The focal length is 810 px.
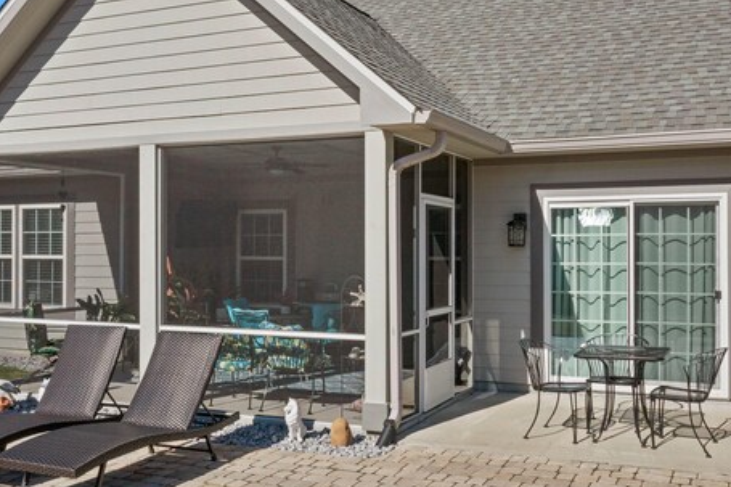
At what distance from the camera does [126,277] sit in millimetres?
9004

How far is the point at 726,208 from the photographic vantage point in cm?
827

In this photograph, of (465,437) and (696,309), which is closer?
(465,437)

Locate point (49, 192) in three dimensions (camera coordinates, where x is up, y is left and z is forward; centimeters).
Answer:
(65, 397, 1022)

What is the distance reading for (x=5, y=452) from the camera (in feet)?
18.7

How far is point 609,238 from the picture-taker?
885cm

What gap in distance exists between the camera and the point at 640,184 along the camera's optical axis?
8632 mm

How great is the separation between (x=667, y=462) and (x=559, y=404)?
2.15m

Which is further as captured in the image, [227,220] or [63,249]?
[63,249]

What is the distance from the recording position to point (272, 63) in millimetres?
7521

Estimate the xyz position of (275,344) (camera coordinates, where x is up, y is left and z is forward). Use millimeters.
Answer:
(-973, 865, 7821)

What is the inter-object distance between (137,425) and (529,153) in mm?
4879

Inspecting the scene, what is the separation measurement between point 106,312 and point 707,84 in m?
7.06

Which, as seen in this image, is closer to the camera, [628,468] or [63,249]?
[628,468]

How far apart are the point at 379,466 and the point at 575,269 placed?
3.77m

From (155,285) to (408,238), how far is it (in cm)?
264

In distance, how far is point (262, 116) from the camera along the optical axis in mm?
7591

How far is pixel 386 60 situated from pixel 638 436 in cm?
428

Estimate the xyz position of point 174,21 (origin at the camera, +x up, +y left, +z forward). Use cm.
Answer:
(220, 189, 802)

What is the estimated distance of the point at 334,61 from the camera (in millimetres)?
6955

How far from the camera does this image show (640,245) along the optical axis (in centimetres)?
871

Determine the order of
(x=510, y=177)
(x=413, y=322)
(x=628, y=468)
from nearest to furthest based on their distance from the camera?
(x=628, y=468) → (x=413, y=322) → (x=510, y=177)

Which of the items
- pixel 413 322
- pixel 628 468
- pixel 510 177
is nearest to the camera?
pixel 628 468
